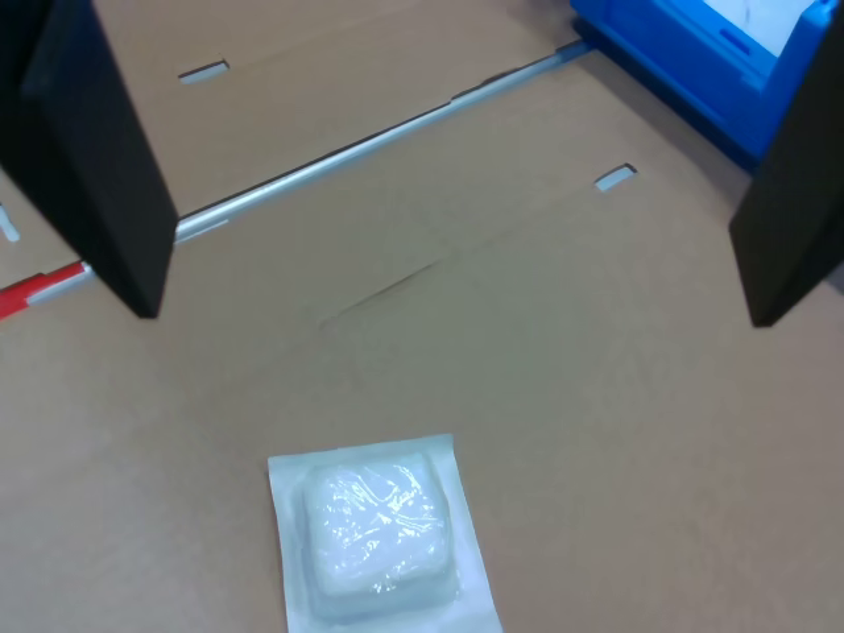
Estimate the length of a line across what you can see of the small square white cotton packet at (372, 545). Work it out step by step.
Real size ≈ 7.2 cm
Opposite edges: (282, 557), (474, 533)
Size in the image = √((474 - 282)² + (557 - 533)²) = 193 px
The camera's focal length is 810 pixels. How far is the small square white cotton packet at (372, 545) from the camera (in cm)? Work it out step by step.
Distance from the camera = focal length × real size / size in the image = 810 × 7.2 / 193 = 30.2 cm
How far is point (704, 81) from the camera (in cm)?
43.0
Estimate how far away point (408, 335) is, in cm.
35.7
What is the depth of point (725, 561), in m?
0.32
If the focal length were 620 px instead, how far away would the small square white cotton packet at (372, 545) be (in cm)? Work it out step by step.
Distance from the camera = focal length × real size / size in the image = 620 × 7.2 / 193 = 23.1 cm
